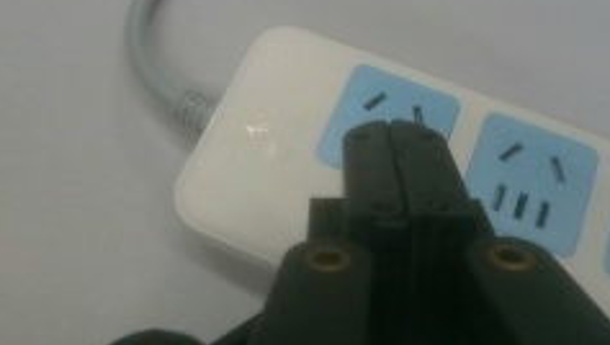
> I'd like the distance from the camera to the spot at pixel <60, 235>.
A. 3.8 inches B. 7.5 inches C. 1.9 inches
B
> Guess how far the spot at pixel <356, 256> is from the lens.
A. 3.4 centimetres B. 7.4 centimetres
B
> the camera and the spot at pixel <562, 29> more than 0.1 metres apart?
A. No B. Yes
B
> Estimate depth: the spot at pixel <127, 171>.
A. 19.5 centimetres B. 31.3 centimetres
A
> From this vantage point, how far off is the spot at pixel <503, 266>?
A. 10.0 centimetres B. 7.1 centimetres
B
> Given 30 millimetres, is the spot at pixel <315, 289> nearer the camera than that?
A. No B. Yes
A
